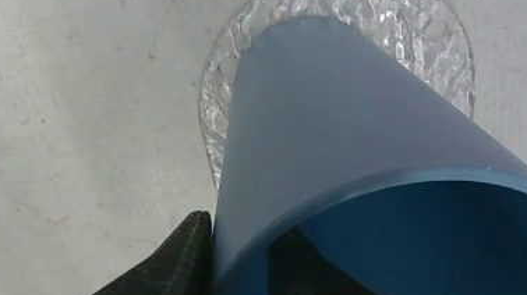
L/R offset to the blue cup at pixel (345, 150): 22 millimetres right
